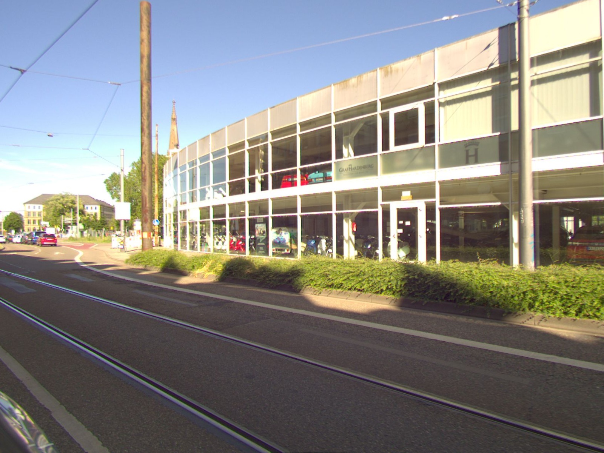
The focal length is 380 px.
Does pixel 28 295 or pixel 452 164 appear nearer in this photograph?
pixel 28 295

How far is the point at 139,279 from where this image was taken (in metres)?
11.6

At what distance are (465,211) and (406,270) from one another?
1780cm

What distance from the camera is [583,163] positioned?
32.6 ft

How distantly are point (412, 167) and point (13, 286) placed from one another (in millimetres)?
12424

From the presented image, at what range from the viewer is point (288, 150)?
73.8ft

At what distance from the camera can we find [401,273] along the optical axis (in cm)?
766

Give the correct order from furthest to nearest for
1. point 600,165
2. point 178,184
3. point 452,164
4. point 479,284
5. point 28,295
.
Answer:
point 178,184 → point 452,164 → point 600,165 → point 28,295 → point 479,284

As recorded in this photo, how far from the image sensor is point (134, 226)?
73957mm

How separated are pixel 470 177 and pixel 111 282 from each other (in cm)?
1135

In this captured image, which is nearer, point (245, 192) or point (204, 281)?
point (204, 281)

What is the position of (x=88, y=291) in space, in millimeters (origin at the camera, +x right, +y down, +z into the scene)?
(-5217, 1535, 9386)

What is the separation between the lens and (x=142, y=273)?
44.3 ft

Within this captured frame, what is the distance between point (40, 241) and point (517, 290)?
57035 mm

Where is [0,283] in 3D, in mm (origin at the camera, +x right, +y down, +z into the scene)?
(-8877, 1628, 11421)

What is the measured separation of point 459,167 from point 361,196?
181 inches

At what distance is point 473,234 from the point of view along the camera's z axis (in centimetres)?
2137

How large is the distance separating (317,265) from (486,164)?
19.5ft

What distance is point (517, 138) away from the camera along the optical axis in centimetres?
1040

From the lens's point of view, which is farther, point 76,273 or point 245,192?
point 245,192

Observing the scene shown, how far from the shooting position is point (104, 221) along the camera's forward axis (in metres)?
74.1

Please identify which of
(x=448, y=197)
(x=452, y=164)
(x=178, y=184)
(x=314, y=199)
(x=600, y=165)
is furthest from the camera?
(x=178, y=184)

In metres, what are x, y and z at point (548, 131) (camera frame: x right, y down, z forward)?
(6.62, -2.49, 9.91)
